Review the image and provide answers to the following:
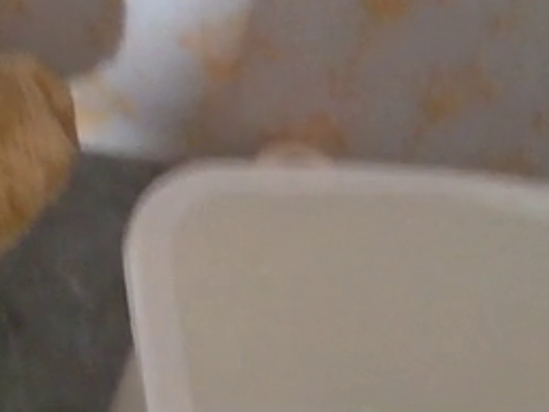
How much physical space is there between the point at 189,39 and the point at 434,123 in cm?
17.1

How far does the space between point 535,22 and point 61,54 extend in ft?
0.873

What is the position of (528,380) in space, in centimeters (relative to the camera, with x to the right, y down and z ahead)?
(12.2, 8.6, 42.8)

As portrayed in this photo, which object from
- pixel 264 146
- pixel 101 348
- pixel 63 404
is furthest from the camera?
pixel 264 146

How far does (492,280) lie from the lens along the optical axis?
41.7 cm

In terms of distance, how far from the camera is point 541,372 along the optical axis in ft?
1.380

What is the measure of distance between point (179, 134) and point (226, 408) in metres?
0.186

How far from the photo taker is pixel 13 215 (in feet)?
1.189

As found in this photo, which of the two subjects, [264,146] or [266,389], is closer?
[266,389]

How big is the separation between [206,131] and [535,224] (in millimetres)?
217

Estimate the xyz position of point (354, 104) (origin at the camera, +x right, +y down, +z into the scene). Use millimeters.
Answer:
(47, -62, 529)

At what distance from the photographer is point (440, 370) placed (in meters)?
0.456

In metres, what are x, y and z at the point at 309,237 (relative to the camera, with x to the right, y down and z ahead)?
(0.012, 0.012, 0.322)

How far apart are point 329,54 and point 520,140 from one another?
0.156 metres

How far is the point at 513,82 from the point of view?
1.744 ft

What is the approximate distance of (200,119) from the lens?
522mm

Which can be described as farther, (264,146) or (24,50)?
(264,146)

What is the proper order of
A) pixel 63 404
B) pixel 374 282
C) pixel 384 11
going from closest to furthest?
1. pixel 374 282
2. pixel 63 404
3. pixel 384 11

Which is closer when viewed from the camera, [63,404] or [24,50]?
[63,404]

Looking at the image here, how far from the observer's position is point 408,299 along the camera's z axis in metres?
0.413

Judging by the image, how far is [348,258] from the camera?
34.7cm

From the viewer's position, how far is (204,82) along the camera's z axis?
499 millimetres

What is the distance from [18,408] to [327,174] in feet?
0.664
